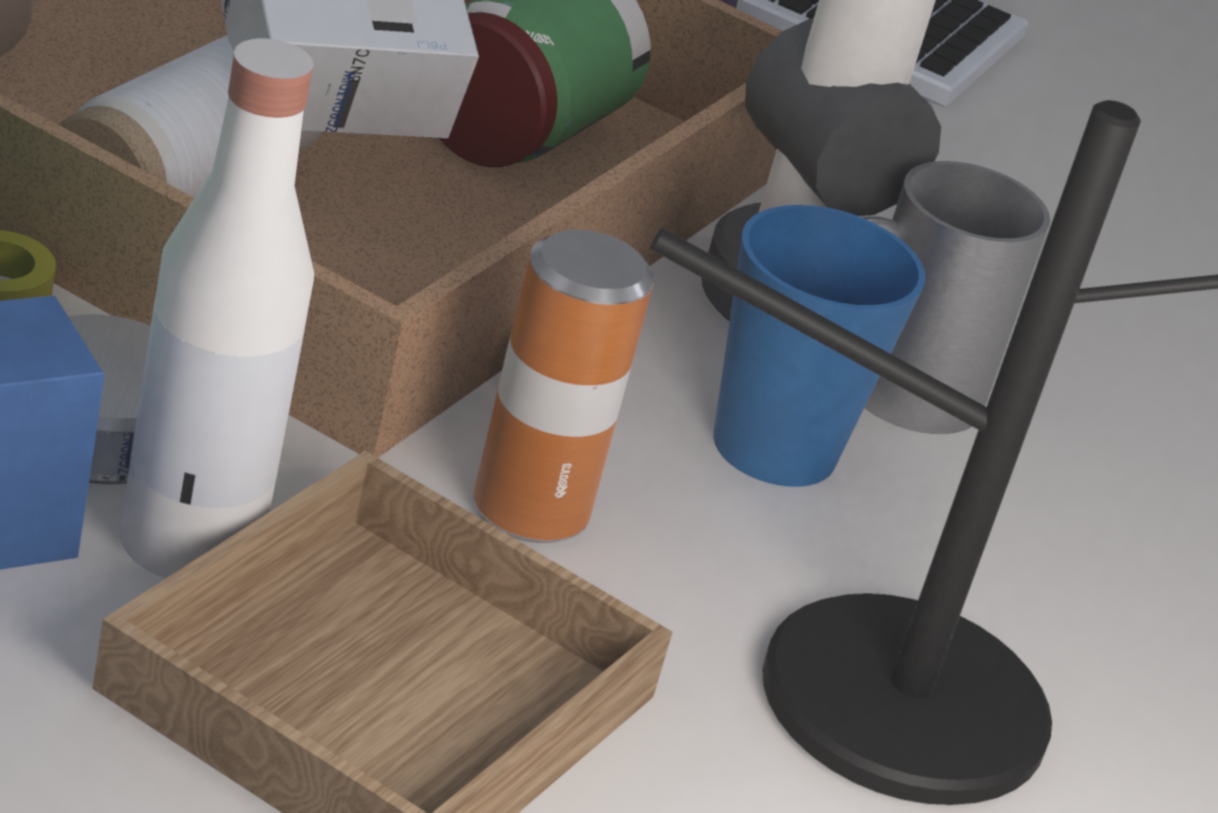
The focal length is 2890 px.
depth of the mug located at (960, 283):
1.35 m
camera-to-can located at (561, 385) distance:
1.21 m
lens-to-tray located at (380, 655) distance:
1.17 m
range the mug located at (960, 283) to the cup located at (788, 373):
0.11 m
